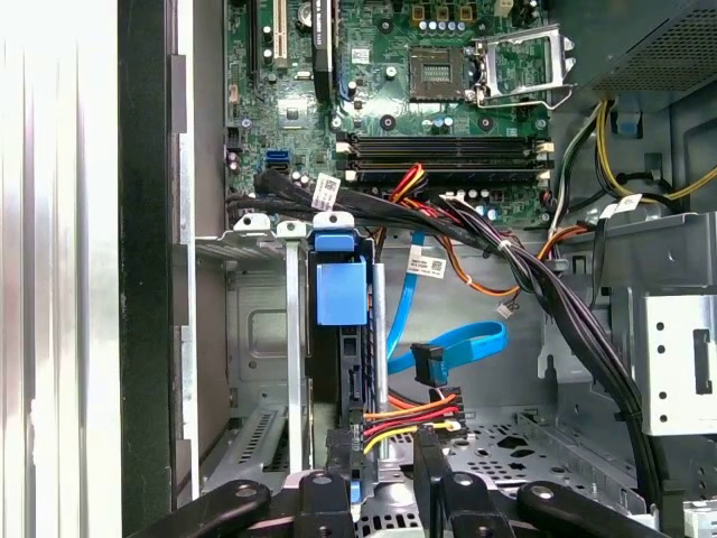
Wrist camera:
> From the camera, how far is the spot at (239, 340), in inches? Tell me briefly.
The estimated depth of the spot at (239, 340) from the camera is 13.1 in.
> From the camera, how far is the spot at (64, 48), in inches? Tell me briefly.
The estimated depth of the spot at (64, 48) from the camera is 13.4 in.
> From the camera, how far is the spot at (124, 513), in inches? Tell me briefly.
The estimated depth of the spot at (124, 513) from the camera is 6.5 in.
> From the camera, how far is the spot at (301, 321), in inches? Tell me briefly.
The estimated depth of the spot at (301, 321) from the camera is 7.6 in.
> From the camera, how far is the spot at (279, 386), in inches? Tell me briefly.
The estimated depth of the spot at (279, 386) from the camera is 13.2 in.
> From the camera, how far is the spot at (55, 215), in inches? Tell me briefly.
The estimated depth of the spot at (55, 215) from the camera is 13.2 in.
